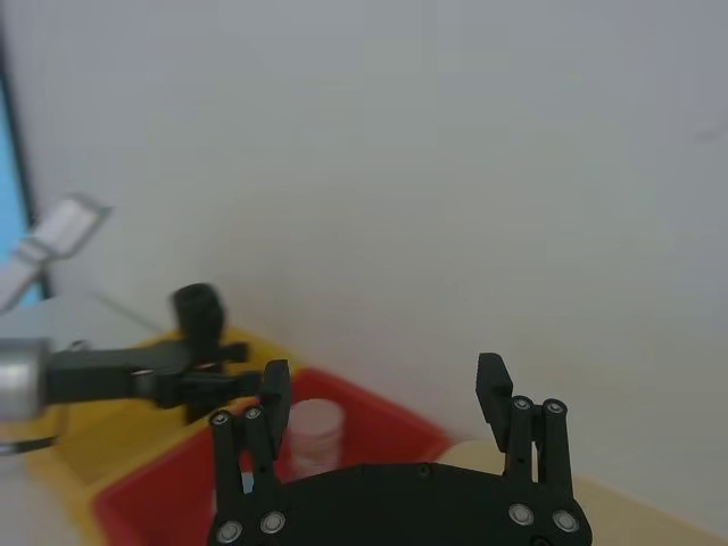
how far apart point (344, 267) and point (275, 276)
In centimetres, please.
10.2
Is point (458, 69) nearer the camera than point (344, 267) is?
Yes
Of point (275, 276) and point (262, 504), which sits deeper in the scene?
point (275, 276)
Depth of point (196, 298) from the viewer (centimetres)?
43.7
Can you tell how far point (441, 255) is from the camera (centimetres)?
39.3
